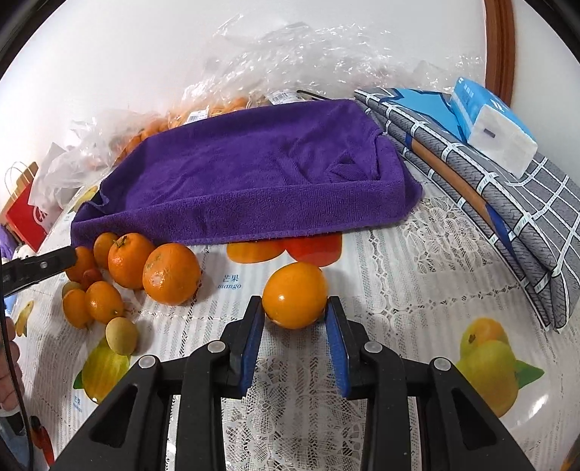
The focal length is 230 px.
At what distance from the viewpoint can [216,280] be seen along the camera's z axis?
5.94 inches

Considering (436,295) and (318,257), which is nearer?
(436,295)

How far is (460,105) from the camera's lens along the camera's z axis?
21.2cm

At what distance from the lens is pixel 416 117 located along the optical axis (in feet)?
0.609

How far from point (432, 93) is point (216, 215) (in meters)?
0.356

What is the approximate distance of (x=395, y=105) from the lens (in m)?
0.203

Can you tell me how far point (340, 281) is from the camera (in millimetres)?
137

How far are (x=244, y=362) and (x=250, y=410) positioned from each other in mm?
51

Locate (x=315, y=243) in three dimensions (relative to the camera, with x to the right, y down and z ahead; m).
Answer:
(0.017, 0.006, 0.159)

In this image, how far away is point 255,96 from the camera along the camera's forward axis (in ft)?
1.145

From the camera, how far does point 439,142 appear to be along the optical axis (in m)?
0.158

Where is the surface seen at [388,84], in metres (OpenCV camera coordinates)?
(0.165, -0.260, 0.312)

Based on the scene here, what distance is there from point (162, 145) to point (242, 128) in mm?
132

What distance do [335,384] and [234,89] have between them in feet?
1.470

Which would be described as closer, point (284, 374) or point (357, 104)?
point (284, 374)

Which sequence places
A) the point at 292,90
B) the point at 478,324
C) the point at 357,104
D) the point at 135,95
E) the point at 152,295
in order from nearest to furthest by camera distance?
the point at 478,324 < the point at 152,295 < the point at 357,104 < the point at 292,90 < the point at 135,95

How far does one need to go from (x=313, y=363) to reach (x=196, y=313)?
79mm

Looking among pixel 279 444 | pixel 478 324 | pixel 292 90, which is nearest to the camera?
pixel 279 444

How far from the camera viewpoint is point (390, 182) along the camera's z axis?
0.138 m

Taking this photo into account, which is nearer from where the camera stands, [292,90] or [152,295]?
[152,295]

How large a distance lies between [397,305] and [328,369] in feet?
0.173

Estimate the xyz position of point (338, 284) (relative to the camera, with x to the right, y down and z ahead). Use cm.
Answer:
(2.9, 2.9, 13.6)

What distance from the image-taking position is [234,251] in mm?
166
